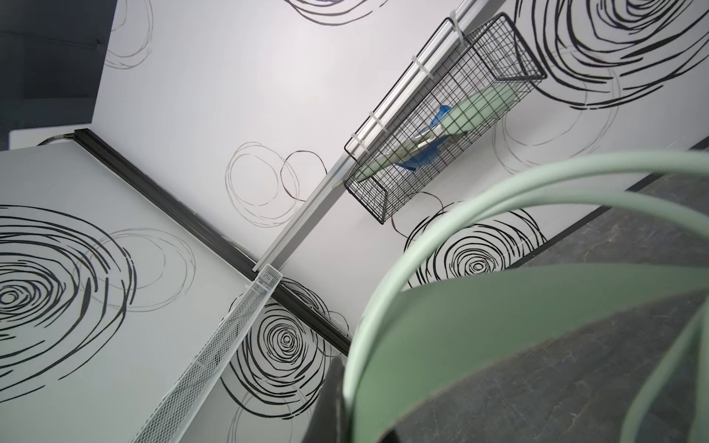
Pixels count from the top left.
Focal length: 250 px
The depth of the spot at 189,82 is 21 in.
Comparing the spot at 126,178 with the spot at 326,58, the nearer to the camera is the spot at 326,58.
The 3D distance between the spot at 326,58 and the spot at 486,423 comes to 25 in.
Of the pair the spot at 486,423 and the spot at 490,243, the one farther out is the spot at 490,243.
